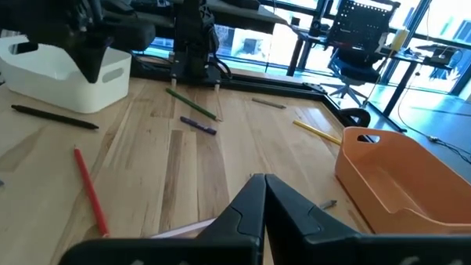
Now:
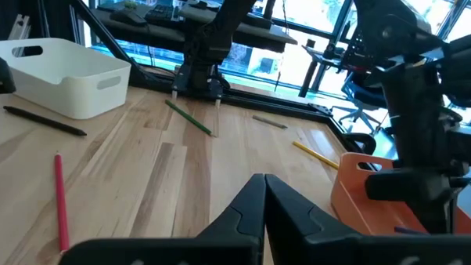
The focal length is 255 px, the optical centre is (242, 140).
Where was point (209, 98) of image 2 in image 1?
[208, 84]
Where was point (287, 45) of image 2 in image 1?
[276, 25]
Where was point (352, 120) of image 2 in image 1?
[340, 96]
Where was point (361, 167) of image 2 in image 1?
[360, 140]
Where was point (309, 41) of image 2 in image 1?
[293, 19]
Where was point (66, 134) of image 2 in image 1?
[79, 128]
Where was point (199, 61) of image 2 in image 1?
[193, 47]
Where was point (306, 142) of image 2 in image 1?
[305, 120]
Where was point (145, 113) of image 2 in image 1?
[149, 102]
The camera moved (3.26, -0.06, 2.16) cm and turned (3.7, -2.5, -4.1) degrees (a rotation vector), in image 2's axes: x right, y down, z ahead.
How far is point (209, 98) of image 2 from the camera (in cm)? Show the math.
Same point in image 1: (208, 84)
Lens distortion: small
Without the rotation = (208, 84) rotated by (-3.7, 2.5, 4.1) degrees = (223, 99)
Disparity in x = 223 - 209 = 14 px
Pixels from centre = 223 - 242 = -19 px
Depth = (focal length * move right - pixels from centre * move ahead) / disparity = (255 * 3.26 - (-19) * 2.16) / 14 = (831.3 - (-41.04)) / 14 = 872.34 / 14 = 62.3 cm
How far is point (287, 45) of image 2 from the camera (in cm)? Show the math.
Same point in image 1: (276, 25)
Lens distortion: small
Without the rotation = (276, 25) rotated by (-3.7, 2.5, 4.1) degrees = (294, 47)
Disparity in x = 294 - 287 = 7 px, too small to triangulate
Depth by eye ~ 99.4 cm
